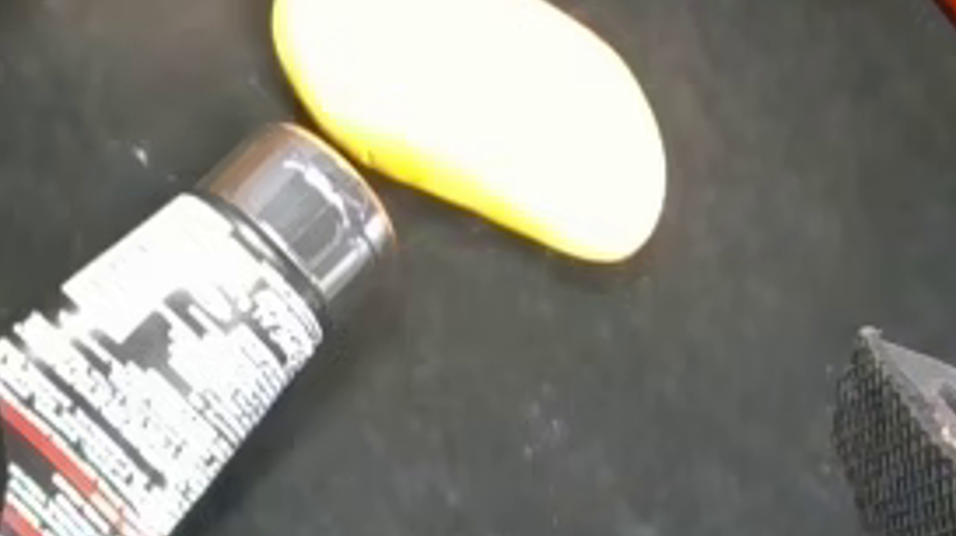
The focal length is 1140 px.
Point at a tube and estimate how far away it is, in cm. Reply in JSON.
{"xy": [145, 369], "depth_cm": 25.3}
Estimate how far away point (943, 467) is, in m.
0.103
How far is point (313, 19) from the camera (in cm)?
28.5
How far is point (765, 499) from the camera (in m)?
0.334
